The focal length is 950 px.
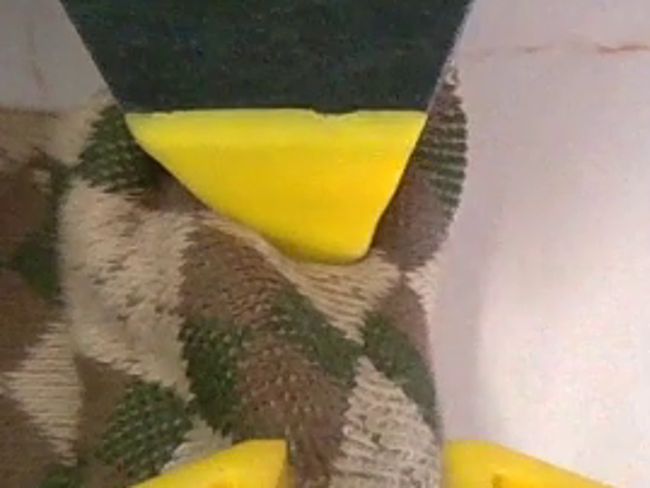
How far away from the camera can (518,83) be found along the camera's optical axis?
17.5 centimetres

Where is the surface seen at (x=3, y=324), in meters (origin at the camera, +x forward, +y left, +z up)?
(0.146, 0.048, -0.012)

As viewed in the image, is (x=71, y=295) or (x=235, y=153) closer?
(x=235, y=153)

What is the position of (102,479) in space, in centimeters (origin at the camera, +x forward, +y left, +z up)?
(13.0, 2.9, -3.1)

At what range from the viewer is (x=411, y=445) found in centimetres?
11.4

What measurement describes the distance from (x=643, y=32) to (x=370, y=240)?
8.9 cm

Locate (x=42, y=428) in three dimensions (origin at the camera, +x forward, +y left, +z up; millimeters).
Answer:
(143, 41, -27)

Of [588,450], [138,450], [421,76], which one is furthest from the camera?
[588,450]

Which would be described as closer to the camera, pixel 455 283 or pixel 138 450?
pixel 138 450

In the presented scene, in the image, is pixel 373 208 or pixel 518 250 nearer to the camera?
pixel 373 208

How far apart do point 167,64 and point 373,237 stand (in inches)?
1.56

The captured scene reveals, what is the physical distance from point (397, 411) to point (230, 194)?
32mm

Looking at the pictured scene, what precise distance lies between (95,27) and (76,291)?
1.96 inches

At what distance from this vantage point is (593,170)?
17.1 cm

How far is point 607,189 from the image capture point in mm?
170

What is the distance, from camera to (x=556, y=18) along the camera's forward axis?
7.10 inches

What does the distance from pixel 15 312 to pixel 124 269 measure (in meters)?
0.030

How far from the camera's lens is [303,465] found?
0.105 m

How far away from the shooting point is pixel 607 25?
18.1 cm

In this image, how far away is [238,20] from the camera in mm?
96

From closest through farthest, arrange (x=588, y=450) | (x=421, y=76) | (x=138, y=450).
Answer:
(x=421, y=76) < (x=138, y=450) < (x=588, y=450)

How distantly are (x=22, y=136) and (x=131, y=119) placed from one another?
0.188 ft

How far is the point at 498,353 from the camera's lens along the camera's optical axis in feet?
0.525
